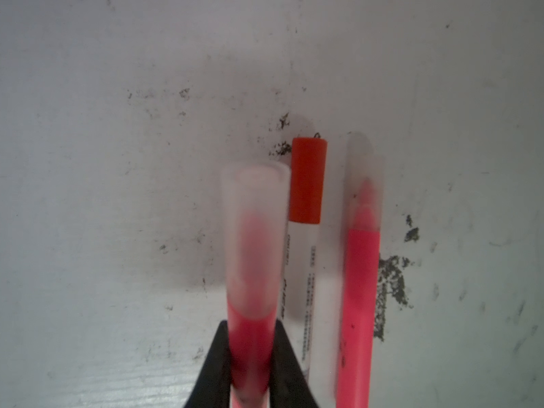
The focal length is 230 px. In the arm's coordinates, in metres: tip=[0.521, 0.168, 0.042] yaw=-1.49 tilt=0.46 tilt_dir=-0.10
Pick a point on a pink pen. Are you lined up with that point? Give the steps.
Pink pen: pixel (250, 328)
Going straight down, the gripper lands at: (248, 331)
Gap right in the picture ~ -0.001 m
Gap up in the picture ~ 0.011 m
Picture right, in the arm's axes = (cos(yaw), sin(yaw)) = (cos(-1.49), sin(-1.49)) = (0.081, -0.997)
Picture up, in the arm's axes = (-sin(yaw), cos(yaw)) = (0.997, 0.081)
Move = gap right * picture right + gap up * picture up = -0.001 * (0.081, -0.997) + 0.011 * (0.997, 0.081) = (0.011, 0.002) m
New position = tip + move = (0.521, 0.168) + (0.011, 0.002) = (0.532, 0.170) m
Length of the move = sqrt(0.011**2 + 0.002**2) = 0.011 m
Lined up (within 0.02 m)? 0.011 < 0.02, so yes
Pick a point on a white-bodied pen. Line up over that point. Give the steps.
White-bodied pen: pixel (305, 283)
Going straight down, the gripper lands at: (248, 331)
Gap right in the picture ~ 0.028 m
Gap up in the picture ~ 0.014 m
Picture right, in the arm's axes = (cos(yaw), sin(yaw)) = (cos(-1.49), sin(-1.49)) = (0.081, -0.997)
Picture up, in the arm's axes = (-sin(yaw), cos(yaw)) = (0.997, 0.081)
Move = gap right * picture right + gap up * picture up = 0.028 * (0.081, -0.997) + 0.014 * (0.997, 0.081) = (0.016, -0.027) m
New position = tip + move = (0.521, 0.168) + (0.016, -0.027) = (0.537, 0.141) m
Length of the move = sqrt(0.016**2 + (-0.027)**2) = 0.031 m
Lined up before the move (within 0.02 m)? 0.031 >= 0.02, so no
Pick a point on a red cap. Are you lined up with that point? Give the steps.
Red cap: pixel (308, 180)
Going straight down, the gripper lands at: (248, 331)
Gap right in the picture ~ 0.030 m
Gap up in the picture ~ 0.059 m
Picture right, in the arm's axes = (cos(yaw), sin(yaw)) = (cos(-1.49), sin(-1.49)) = (0.081, -0.997)
Picture up, in the arm's axes = (-sin(yaw), cos(yaw)) = (0.997, 0.081)
Move = gap right * picture right + gap up * picture up = 0.030 * (0.081, -0.997) + 0.059 * (0.997, 0.081) = (0.061, -0.025) m
New position = tip + move = (0.521, 0.168) + (0.061, -0.025) = (0.582, 0.143) m
Length of the move = sqrt(0.061**2 + (-0.025)**2) = 0.066 m
Lined up (within 0.02 m)? 0.066 >= 0.02, so no
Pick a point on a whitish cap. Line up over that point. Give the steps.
Whitish cap: pixel (364, 176)
Going straight down, the gripper lands at: (248, 331)
Gap right in the picture ~ 0.064 m
Gap up in the picture ~ 0.062 m
Picture right, in the arm's axes = (cos(yaw), sin(yaw)) = (cos(-1.49), sin(-1.49)) = (0.081, -0.997)
Picture up, in the arm's axes = (-sin(yaw), cos(yaw)) = (0.997, 0.081)
Move = gap right * picture right + gap up * picture up = 0.064 * (0.081, -0.997) + 0.062 * (0.997, 0.081) = (0.067, -0.059) m
New position = tip + move = (0.521, 0.168) + (0.067, -0.059) = (0.588, 0.109) m
Length of the move = sqrt(0.067**2 + (-0.059)**2) = 0.089 m
Lined up before the move (within 0.02 m)? 0.089 >= 0.02, so no
